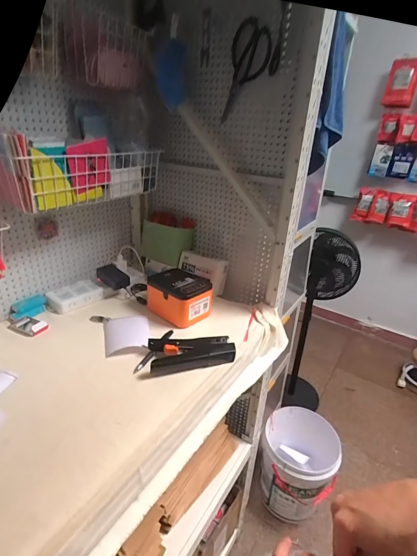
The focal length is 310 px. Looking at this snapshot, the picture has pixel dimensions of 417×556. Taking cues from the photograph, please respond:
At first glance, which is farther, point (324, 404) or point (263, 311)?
point (324, 404)

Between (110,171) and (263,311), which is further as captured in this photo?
(263,311)

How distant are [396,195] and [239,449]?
2.18m

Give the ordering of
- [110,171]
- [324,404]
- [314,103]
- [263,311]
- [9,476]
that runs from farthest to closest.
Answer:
[324,404] > [263,311] > [110,171] > [314,103] > [9,476]

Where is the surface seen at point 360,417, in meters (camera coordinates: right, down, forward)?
(0.933, 0.853, 1.924)

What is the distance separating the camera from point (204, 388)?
0.59m

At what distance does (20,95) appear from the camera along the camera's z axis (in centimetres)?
63.8

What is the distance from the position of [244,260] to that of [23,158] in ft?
1.88

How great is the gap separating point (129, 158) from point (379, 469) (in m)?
1.89

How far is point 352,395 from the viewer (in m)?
2.11

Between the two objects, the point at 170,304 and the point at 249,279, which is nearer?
the point at 170,304

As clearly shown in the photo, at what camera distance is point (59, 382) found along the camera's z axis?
1.844 feet

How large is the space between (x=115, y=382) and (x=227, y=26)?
0.79 m

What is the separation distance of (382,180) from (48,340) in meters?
2.46

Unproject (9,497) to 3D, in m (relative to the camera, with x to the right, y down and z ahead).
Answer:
(-0.244, 0.269, 0.385)

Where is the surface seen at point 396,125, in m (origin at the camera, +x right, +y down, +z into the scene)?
(1.232, -0.998, 2.052)

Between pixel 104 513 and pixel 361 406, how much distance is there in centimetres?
202.3

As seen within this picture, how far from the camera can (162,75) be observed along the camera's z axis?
773mm

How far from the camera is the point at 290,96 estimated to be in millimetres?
693

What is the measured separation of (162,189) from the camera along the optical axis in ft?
3.18

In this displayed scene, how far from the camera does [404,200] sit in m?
2.33

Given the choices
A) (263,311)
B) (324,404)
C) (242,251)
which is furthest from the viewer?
(324,404)

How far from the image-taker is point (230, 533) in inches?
45.40
